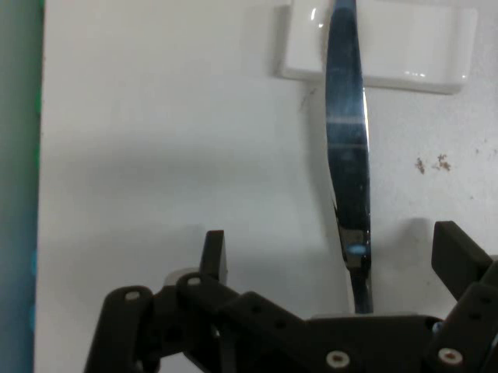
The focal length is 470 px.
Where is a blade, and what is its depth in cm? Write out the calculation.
Location: (345, 95)
Edge pixels: (328, 157), (368, 155)
Size in pixels = sqrt((368 - 328)^2 + (157 - 155)^2) = 40 px
Real size ≈ 1.6 cm
Distance = focal length * real size / size in pixels = 470 * 1.6 / 40 = 18.8 cm
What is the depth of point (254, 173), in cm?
21.0
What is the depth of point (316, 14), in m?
0.191
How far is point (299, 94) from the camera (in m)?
0.207
